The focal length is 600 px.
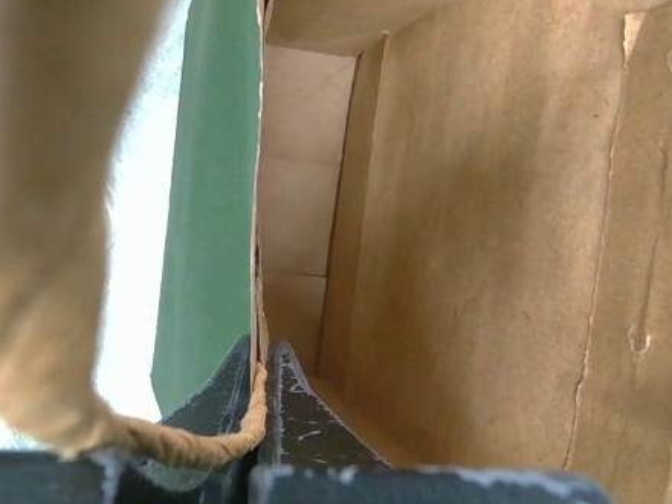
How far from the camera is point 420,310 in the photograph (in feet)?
0.876

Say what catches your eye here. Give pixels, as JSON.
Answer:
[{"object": "blurred twisted-paper handle", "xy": [34, 188]}]

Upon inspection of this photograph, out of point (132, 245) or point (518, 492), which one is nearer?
point (518, 492)

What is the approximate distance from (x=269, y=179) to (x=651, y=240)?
23.9cm

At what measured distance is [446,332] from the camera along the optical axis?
0.813ft

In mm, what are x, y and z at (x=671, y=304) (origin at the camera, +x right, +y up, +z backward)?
(90, -14, -166)

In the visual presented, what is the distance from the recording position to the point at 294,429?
88 mm

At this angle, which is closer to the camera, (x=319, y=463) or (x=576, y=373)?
(x=319, y=463)

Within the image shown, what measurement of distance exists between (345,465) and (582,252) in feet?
0.456

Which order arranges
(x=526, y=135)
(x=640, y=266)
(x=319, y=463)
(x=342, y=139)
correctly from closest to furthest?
(x=319, y=463) < (x=640, y=266) < (x=526, y=135) < (x=342, y=139)

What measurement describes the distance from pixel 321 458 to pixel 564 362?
0.137 m

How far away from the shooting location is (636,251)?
0.175 m

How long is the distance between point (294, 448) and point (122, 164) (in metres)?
0.337

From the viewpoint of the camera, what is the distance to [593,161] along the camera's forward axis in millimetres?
189

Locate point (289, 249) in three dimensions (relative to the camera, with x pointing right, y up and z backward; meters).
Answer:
(-0.029, 0.001, -0.375)

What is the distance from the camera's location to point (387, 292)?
0.299m

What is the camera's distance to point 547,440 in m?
0.196

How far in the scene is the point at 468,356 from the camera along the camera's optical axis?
23.4 centimetres
